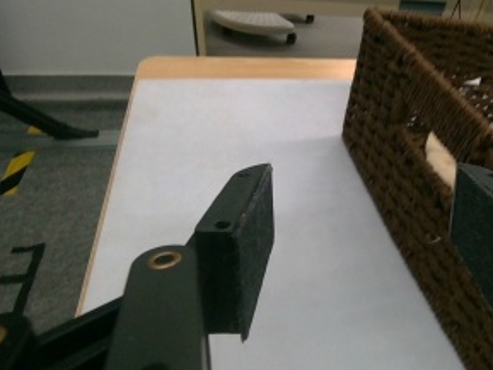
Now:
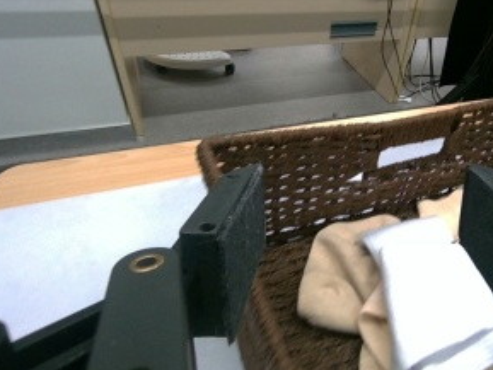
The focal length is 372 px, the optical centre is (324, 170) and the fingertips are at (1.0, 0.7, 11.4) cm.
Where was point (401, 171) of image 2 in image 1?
out of view
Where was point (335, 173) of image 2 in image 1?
[459, 71]
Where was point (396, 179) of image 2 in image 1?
out of view
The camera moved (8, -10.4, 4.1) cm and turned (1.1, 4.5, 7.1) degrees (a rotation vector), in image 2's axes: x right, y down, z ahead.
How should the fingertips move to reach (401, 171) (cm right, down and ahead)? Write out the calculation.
Same point in image 1: out of view, so can't triangulate
Depth by eye ≈ 35.6 cm
Right of the camera = (x - centre x) × depth / focal length = (401 - 324) × 35.6 / 372 = 7.4 cm
Down from the camera = (y - centre y) × depth / focal length = (171 - 170) × 35.6 / 372 = 0.1 cm
From the fingertips = (right, down, depth) - fingertips = (7.4, 0.1, 35.6) - (1.0, 0.7, 11.4) = (6.4, -0.6, 24.2) cm
Between the fingers? no
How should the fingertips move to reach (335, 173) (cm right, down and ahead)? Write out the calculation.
Same point in image 1: (459, 71)
Lens distortion: small
Corrected for the turn = (459, 71) rotated by (-1.1, -4.5, -7.1) degrees = (414, 67)
Shift in y = 67 - 173 = -106 px
Pixels from centre = 67 - 170 = -103 px
Depth = (focal length × move down - pixels from centre × move ahead) / shift = (372 × (-10.4) - (-103) × 4.1) / (-106) = (-3868.8 - (-422.3)) / (-106) = -3446.5 / (-106) = 32.5 cm
Right of the camera = (x - centre x) × depth / focal length = (335 - 324) × 32.5 / 372 = 1.0 cm
Down from the camera = (y - centre y) × depth / focal length = (173 - 170) × 32.5 / 372 = 0.3 cm
From the fingertips = (right, down, depth) - fingertips = (1.0, 0.3, 32.5) - (1.0, 0.7, 11.4) = (0.0, -0.4, 21.1) cm
Between the fingers? no
